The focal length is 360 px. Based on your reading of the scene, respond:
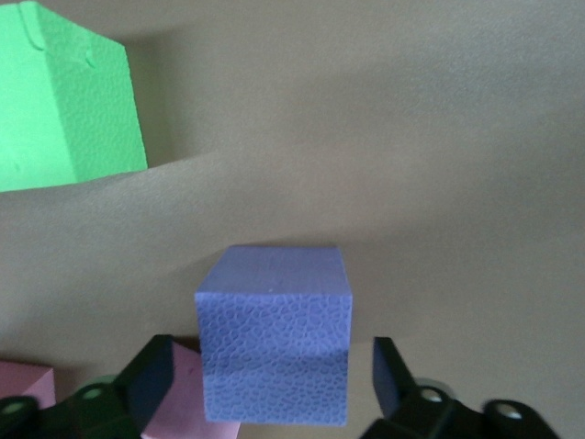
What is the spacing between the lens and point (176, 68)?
0.569ft

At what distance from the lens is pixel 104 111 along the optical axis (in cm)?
15.0

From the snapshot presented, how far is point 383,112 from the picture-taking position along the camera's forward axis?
17.2 cm

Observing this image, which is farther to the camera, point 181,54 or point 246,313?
point 181,54

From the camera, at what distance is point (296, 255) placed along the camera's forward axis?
0.578 feet

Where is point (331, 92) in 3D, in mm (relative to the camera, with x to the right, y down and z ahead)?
(19, -61, 171)

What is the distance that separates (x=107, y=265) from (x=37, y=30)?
12.3cm

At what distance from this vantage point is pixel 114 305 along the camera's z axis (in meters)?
0.206

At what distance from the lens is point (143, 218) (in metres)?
0.192

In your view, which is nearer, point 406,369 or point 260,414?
point 406,369

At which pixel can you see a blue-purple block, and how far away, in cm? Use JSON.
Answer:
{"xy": [274, 311], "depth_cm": 13.4}

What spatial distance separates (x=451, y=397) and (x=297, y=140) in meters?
0.126

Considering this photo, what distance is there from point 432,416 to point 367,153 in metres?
0.119

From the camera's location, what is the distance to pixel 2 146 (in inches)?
5.00

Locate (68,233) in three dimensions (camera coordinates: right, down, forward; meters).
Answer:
(-0.125, 0.008, 0.197)

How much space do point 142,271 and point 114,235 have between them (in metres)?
0.025

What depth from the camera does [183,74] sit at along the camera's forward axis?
174mm

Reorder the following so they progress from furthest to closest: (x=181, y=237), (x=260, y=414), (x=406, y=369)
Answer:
(x=181, y=237), (x=260, y=414), (x=406, y=369)
